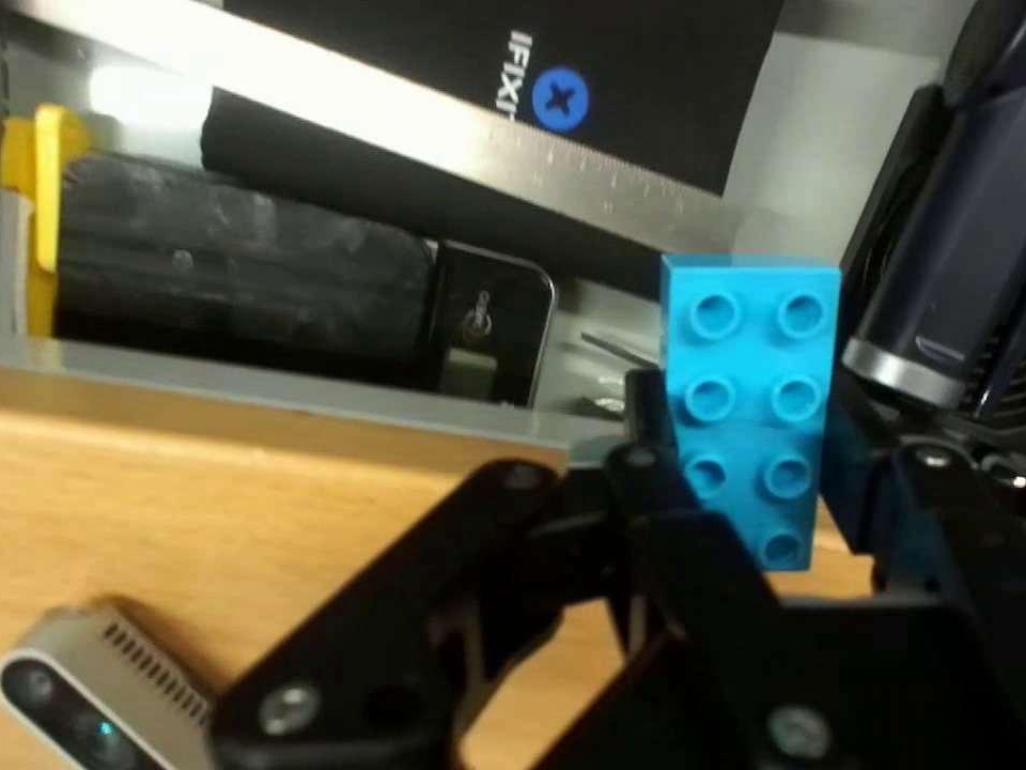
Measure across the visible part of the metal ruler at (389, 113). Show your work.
True span ≈ 2.9 cm
Opposite edges: (377, 146), (402, 79)
Span in pixels = √((402 − 377)² + (146 − 79)²) = 72 px
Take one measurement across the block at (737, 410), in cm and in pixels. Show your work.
True span ≈ 3.0 cm
Opposite edges: (670, 406), (823, 416)
Span in pixels = √((823 − 670)² + (416 − 406)²) = 153 px
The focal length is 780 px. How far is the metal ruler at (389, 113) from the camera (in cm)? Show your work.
Depth = focal length × true span ÷ span in pixels = 780 × 2.9 ÷ 72 = 31.4 cm
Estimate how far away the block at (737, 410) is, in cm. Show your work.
Depth = focal length × true span ÷ span in pixels = 780 × 3.0 ÷ 153 = 15.3 cm
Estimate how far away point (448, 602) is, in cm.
9.3
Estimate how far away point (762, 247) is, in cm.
37.4
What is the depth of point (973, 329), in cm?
28.3
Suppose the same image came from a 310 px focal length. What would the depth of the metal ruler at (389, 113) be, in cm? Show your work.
Depth = focal length × true span ÷ span in pixels = 310 × 2.9 ÷ 72 = 12.5 cm
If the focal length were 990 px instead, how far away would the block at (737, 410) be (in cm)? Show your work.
Depth = focal length × true span ÷ span in pixels = 990 × 3.0 ÷ 153 = 19.4 cm
